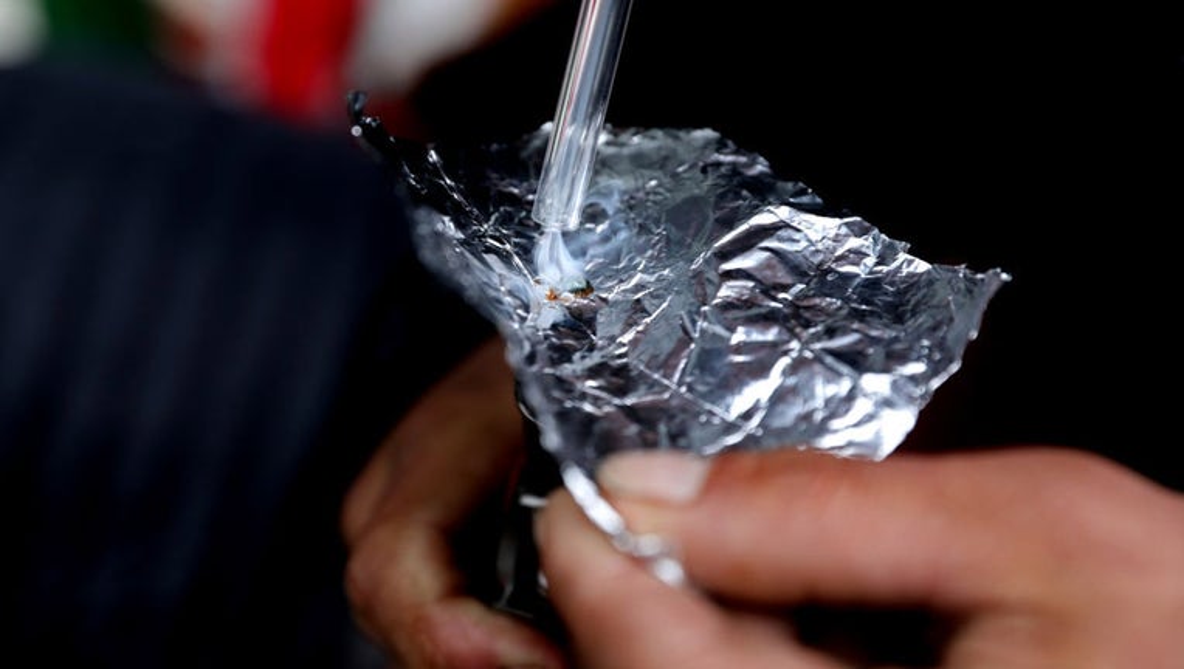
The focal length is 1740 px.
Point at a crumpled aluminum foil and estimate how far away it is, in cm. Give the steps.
Position in the image: (688, 301)
Edge pixels: (354, 129), (953, 370)
Span in pixels = √((953 - 354)² + (370 - 129)²) = 646 px
Physical span ≈ 8.5 cm
Depth = focal length × physical span / span in pixels = 1740 × 8.5 / 646 = 22.9 cm
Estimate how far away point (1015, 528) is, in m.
0.214
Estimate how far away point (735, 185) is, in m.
0.246
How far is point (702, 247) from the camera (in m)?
0.237
